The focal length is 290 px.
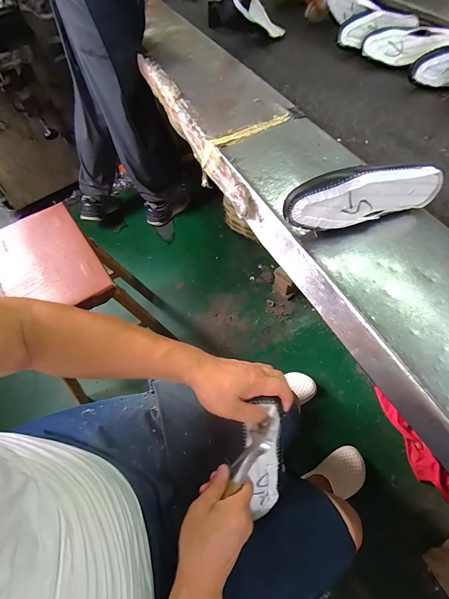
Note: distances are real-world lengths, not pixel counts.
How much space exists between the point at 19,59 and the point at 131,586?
1494 mm

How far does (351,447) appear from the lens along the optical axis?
852mm

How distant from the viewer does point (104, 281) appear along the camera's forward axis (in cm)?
67.4

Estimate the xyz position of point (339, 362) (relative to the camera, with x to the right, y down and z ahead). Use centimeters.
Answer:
(42.5, 23.7, 104.2)

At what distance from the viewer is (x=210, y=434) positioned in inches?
17.17

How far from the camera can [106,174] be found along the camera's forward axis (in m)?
1.342

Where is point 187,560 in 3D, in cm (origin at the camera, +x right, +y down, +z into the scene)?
(-4.0, 28.1, 29.6)

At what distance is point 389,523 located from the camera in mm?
786

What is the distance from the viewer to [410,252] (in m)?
0.429

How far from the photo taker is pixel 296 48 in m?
1.003

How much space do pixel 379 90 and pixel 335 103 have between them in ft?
0.534

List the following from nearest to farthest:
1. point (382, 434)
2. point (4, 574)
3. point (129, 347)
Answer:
point (4, 574), point (129, 347), point (382, 434)

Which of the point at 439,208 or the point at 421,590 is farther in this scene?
the point at 421,590

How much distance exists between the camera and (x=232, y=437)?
432mm

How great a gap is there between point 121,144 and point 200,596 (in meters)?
1.480

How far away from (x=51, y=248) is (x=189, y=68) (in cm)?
62.9

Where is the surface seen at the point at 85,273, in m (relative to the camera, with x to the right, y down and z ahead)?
(-0.335, -0.060, 0.701)

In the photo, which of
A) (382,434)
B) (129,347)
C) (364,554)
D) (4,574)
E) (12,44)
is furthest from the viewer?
(12,44)

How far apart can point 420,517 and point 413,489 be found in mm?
67

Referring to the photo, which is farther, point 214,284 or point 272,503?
point 214,284

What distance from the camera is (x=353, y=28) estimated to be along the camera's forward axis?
877 mm

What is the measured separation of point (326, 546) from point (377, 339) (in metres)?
0.294

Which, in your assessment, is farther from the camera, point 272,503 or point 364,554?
point 364,554
